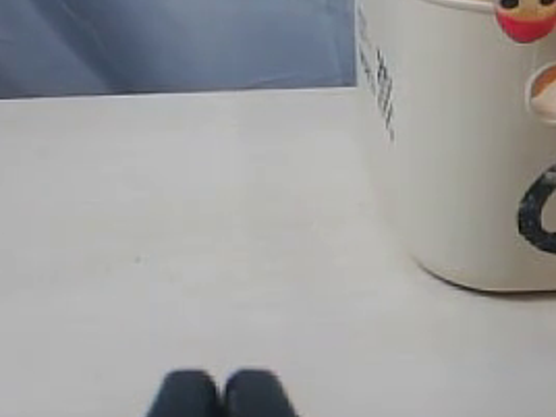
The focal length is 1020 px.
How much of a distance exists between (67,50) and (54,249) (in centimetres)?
47.2

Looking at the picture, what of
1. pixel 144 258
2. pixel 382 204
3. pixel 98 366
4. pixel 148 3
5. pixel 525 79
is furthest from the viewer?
pixel 148 3

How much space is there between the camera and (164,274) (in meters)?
0.507

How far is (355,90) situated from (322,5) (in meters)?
0.164

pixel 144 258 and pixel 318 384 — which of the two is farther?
pixel 144 258

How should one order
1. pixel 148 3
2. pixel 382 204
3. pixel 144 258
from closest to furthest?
pixel 144 258 < pixel 382 204 < pixel 148 3

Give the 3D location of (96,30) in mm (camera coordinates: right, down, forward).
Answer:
(-166, -164, 922)

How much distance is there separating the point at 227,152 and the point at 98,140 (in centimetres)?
8.6

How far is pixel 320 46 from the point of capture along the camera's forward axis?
866mm

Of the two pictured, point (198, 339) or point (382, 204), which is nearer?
point (198, 339)

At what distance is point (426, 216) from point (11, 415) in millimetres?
207

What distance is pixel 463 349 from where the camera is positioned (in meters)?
0.455

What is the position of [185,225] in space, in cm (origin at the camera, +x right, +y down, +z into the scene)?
(-5.0, 0.9, 54.8)

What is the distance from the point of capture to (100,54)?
0.949 metres

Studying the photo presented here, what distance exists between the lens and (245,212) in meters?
0.560

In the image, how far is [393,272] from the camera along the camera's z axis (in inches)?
19.93

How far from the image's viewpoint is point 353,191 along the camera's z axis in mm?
579

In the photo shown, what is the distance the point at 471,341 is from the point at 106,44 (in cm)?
56.9

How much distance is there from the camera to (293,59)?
0.874 meters

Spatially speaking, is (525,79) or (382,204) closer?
(525,79)

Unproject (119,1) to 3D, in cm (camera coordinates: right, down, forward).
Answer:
(-13.8, -18.0, 87.3)

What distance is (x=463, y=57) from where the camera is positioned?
0.421 m

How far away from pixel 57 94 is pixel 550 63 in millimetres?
657
